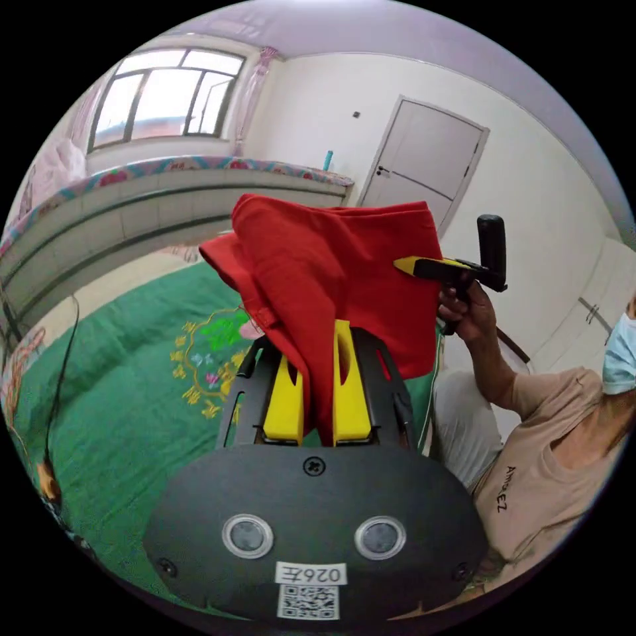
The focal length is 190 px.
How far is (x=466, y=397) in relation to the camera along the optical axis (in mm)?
307

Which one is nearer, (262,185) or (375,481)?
(375,481)

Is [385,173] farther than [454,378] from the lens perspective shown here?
Yes

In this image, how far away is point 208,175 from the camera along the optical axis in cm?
74.5

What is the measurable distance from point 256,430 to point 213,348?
12.42 inches

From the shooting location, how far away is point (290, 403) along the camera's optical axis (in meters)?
0.072

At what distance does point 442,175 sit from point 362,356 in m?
2.470

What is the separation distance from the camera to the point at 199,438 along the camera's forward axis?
21.0 centimetres

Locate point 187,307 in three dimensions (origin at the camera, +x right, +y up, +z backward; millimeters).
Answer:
(-299, 37, -358)

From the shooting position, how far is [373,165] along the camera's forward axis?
169.8 centimetres

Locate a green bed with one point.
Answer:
(132, 397)

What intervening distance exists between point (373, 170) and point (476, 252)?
5.000 ft

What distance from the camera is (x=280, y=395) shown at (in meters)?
0.075

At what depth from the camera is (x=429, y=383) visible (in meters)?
0.397

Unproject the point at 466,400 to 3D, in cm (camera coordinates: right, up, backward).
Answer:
(31.2, -16.4, -30.4)

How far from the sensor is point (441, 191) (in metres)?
1.485

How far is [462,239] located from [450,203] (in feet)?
1.415

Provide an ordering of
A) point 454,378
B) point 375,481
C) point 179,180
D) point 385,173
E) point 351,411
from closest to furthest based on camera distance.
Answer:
point 375,481
point 351,411
point 454,378
point 179,180
point 385,173
